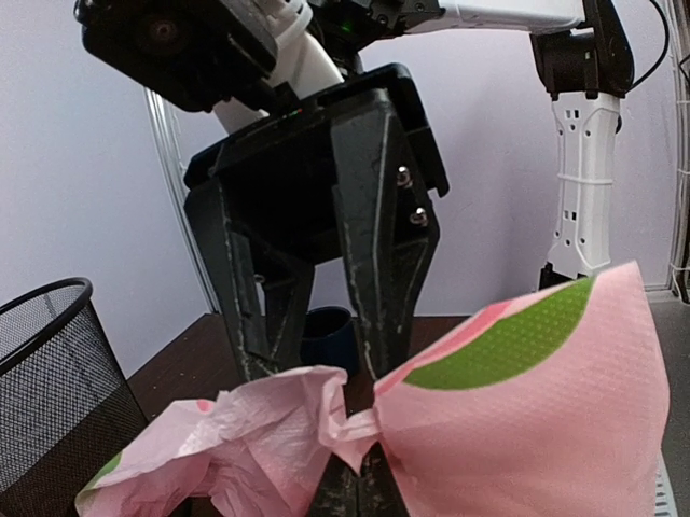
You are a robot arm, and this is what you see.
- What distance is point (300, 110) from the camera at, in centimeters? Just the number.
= 11.9
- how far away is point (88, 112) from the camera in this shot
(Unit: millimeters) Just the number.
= 559
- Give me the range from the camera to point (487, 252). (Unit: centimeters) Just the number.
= 60.8
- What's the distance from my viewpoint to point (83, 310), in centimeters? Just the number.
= 24.6
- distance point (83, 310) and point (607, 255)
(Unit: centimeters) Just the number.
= 50.1
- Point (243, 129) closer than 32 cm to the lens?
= yes
